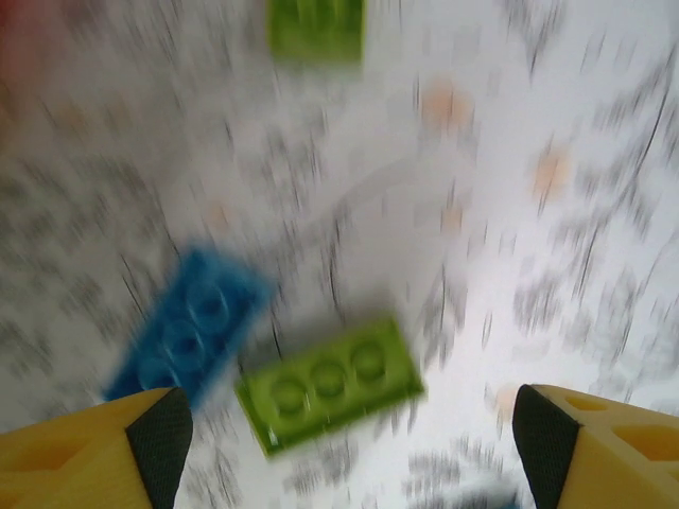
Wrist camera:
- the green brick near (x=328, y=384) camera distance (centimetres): 15
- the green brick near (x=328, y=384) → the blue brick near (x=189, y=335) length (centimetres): 5
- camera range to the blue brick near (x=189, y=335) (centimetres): 14
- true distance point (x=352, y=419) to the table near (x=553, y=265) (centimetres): 9
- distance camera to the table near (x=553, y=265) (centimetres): 15
